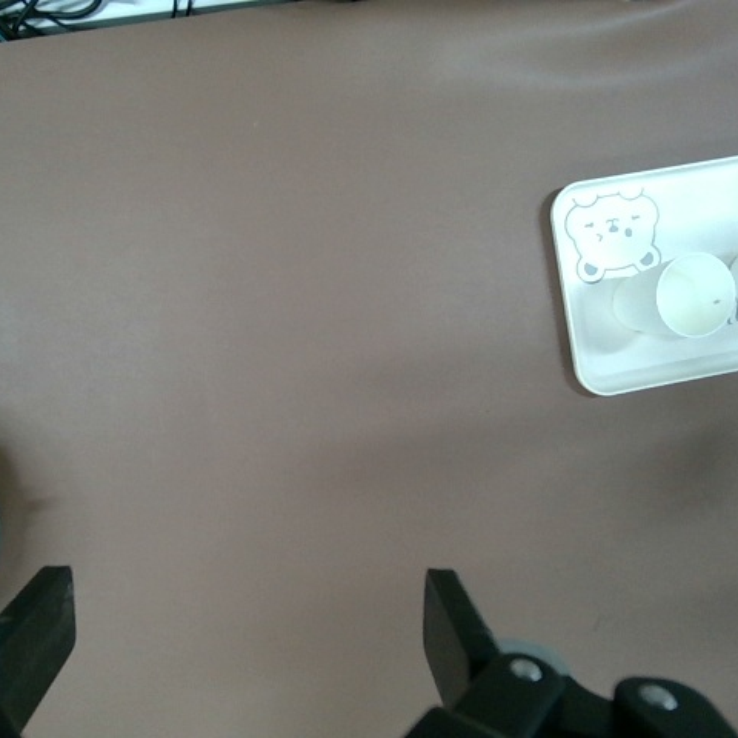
[INFO] the cup at (x=683, y=299) physical width: 7.0 centimetres
[INFO] the cream bear tray z distance from camera: 61.3 centimetres
[INFO] lens-to-cup at (x=683, y=299) distance: 54.7 centimetres
